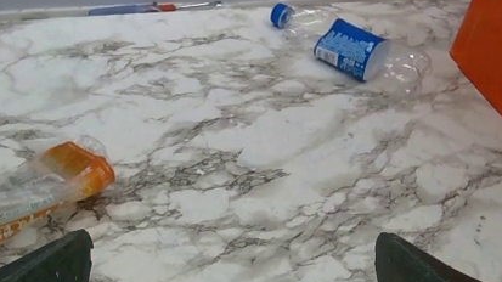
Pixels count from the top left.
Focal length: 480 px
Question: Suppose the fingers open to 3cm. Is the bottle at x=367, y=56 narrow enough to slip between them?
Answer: No.

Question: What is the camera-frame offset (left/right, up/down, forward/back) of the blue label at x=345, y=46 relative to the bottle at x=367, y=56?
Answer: Left by 2.4cm; up by 1.6cm; forward by 1.5cm.

